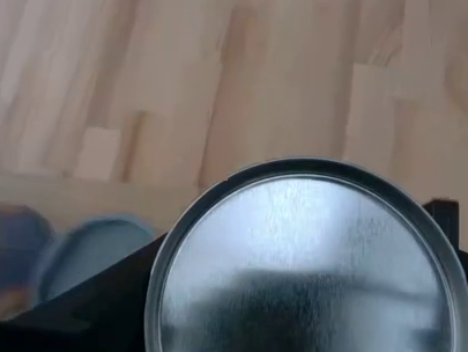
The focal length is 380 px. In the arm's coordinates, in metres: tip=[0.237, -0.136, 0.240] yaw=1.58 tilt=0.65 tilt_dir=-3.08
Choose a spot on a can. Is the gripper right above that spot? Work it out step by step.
Can: pixel (307, 280)
Spot straight below the gripper: (301, 253)
Gap right in the picture ≈ 0.000 m
Gap up in the picture ≈ -0.009 m
Picture right, in the arm's axes = (cos(yaw), sin(yaw)) = (cos(1.58), sin(1.58)) = (-0.009, 1.000)
Picture up, in the arm's axes = (-sin(yaw), cos(yaw)) = (-1.000, -0.009)
Move = gap right × picture right + gap up × picture up = 0.000 × (-0.009, 1.000) + (-0.009) × (-1.000, -0.009) = (0.009, 0.000) m
New position = tip + move = (0.237, -0.136) + (0.009, 0.000) = (0.246, -0.136) m
Length of the move = √(0.009² + 0.000²) = 0.009 m
Lined up (within 0.02 m)? 0.009 < 0.02, so yes
